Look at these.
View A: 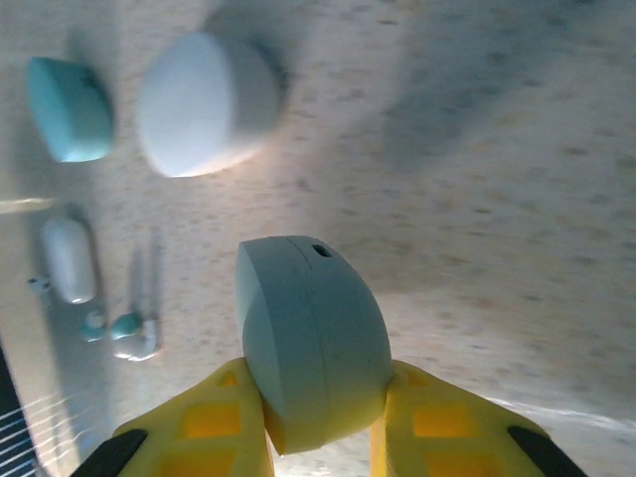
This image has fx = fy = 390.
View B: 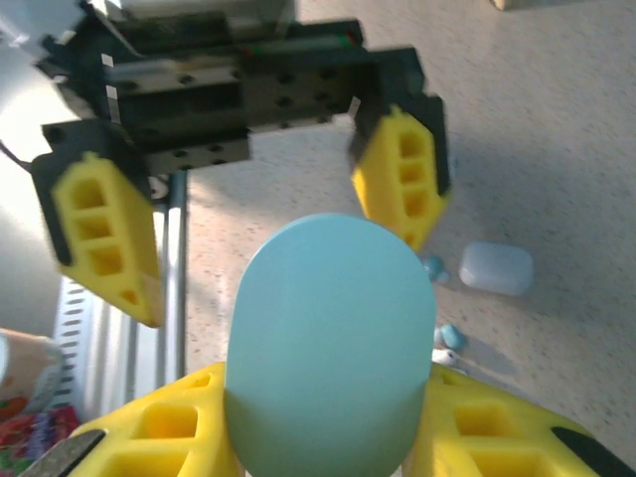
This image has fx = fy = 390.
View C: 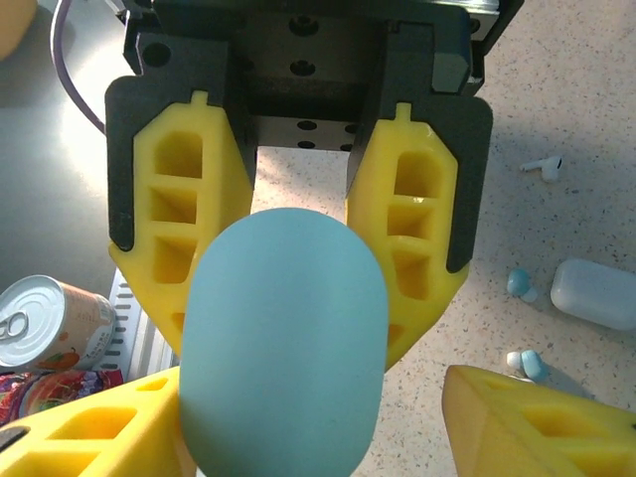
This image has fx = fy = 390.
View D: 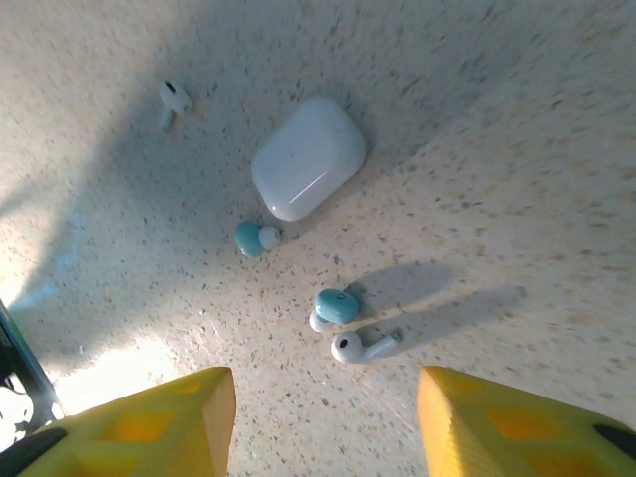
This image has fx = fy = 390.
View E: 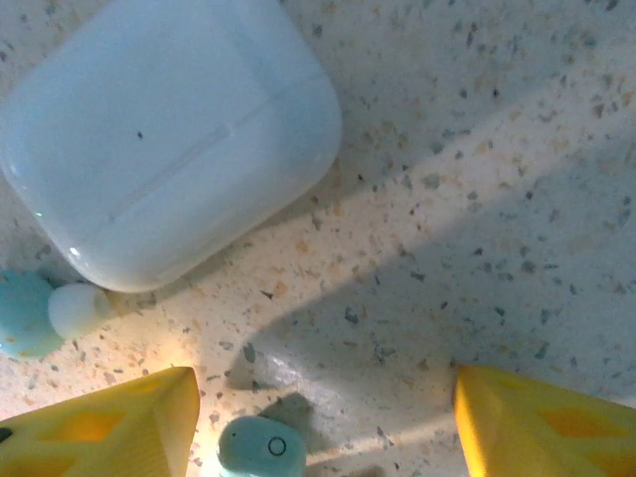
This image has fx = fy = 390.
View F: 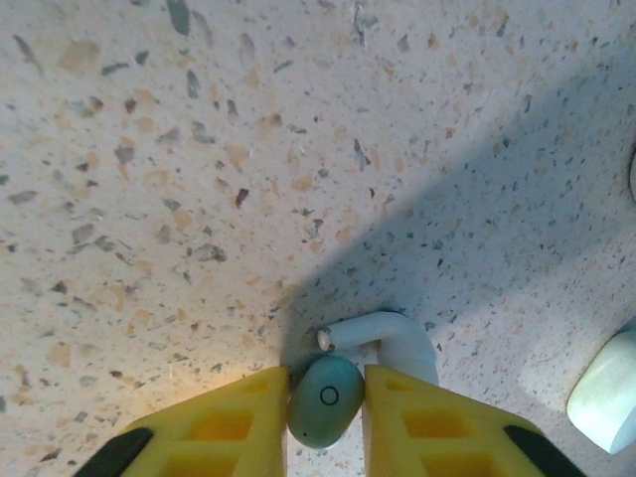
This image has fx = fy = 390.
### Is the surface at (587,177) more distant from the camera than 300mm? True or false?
False.

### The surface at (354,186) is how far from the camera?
In camera coordinates, the surface at (354,186) has a depth of 82mm.

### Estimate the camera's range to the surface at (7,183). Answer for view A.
The depth of the surface at (7,183) is 378mm.

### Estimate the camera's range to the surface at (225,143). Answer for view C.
The camera is separated from the surface at (225,143) by 88mm.

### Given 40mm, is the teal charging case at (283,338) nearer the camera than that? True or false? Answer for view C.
False.

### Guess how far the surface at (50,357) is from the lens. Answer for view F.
From where the picture was taken, the surface at (50,357) is about 65mm away.

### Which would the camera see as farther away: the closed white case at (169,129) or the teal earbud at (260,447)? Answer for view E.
Ranking the closed white case at (169,129) and the teal earbud at (260,447) by depth, the farther comes out as the teal earbud.

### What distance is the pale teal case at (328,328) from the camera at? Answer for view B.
The pale teal case at (328,328) has a depth from the camera of 74mm.

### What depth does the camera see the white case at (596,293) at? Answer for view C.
In camera coordinates, the white case at (596,293) has a depth of 280mm.

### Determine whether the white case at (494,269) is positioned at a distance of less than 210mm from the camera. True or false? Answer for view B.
False.

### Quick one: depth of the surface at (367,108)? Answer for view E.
Measured from the camera, the surface at (367,108) is 79mm away.

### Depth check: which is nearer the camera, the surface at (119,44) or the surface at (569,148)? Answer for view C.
Of the surface at (569,148) and the surface at (119,44), the one nearer the lens is the surface at (569,148).

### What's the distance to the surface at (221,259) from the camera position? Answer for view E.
The surface at (221,259) sits 89mm from the camera.

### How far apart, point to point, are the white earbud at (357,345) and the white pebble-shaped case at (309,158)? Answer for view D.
The distance from the white earbud at (357,345) to the white pebble-shaped case at (309,158) is 89mm.

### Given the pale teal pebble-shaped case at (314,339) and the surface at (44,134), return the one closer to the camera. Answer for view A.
Out of the pale teal pebble-shaped case at (314,339) and the surface at (44,134), closest to the camera is the pale teal pebble-shaped case at (314,339).

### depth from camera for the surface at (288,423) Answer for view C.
The surface at (288,423) has a depth from the camera of 72mm.

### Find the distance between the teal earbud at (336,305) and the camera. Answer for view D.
The depth of the teal earbud at (336,305) is 183mm.

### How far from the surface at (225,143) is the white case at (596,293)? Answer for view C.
The white case at (596,293) and the surface at (225,143) sit about 300mm from each other.

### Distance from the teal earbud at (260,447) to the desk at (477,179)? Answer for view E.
The distance from the desk at (477,179) to the teal earbud at (260,447) is 76mm.

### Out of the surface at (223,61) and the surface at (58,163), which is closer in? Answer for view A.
Measured from the camera, the closer of the surface at (223,61) and the surface at (58,163) is the surface at (223,61).

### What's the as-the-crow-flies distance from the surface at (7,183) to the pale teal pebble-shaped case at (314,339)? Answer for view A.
Between the surface at (7,183) and the pale teal pebble-shaped case at (314,339), the distance is 439mm.

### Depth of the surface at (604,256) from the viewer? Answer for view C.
Seen from the camera, the surface at (604,256) lies at a depth of 308mm.

